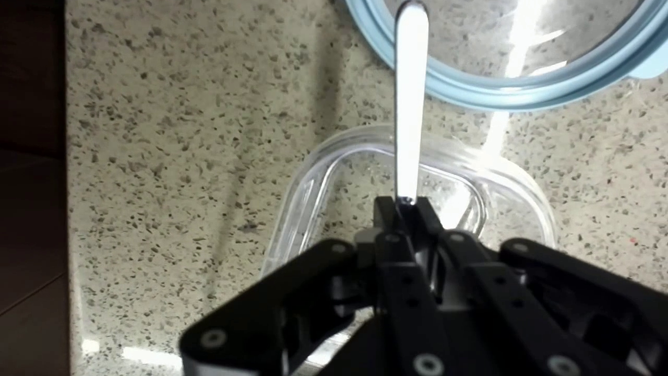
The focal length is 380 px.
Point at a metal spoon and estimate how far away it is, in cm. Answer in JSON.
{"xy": [412, 105], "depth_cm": 14.4}
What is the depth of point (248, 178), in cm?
23.5
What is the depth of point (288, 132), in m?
0.23
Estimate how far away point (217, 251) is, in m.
0.25
